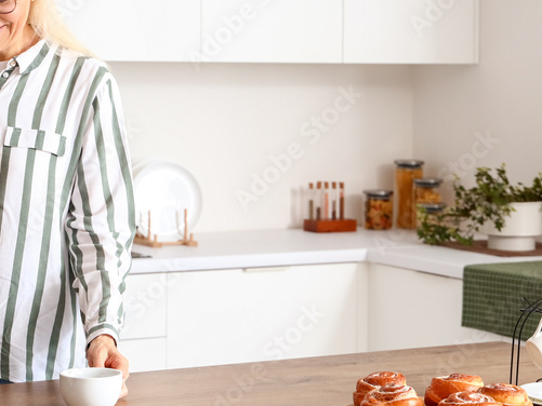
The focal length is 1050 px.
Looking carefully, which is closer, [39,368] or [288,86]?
[39,368]

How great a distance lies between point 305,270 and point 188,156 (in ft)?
2.24

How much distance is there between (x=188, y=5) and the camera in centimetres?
327

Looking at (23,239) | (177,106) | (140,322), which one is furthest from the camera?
(177,106)

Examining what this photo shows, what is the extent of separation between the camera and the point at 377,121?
4051 mm

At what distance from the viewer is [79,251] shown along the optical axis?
65.6 inches

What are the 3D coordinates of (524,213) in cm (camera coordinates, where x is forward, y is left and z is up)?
(328, -77, -3)

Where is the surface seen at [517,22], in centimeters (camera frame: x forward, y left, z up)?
(357, -82, 60)

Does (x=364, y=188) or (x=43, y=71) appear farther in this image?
(x=364, y=188)

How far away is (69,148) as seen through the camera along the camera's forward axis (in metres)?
1.68

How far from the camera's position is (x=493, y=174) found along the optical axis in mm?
3691

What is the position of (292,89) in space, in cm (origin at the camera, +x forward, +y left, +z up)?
(388, -8, 42)

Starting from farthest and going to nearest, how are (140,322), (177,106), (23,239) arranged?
(177,106) → (140,322) → (23,239)

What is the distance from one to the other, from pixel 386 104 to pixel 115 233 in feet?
8.35

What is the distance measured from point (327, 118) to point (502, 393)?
265 centimetres

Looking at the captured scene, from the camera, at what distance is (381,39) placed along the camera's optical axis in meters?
3.61

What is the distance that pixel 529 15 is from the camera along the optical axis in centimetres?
351

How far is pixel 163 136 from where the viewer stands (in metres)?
3.67

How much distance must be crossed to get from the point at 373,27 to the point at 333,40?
0.16 metres

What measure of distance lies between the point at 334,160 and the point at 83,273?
2.42 meters

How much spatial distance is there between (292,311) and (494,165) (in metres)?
0.94

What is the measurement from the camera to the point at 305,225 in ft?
12.5
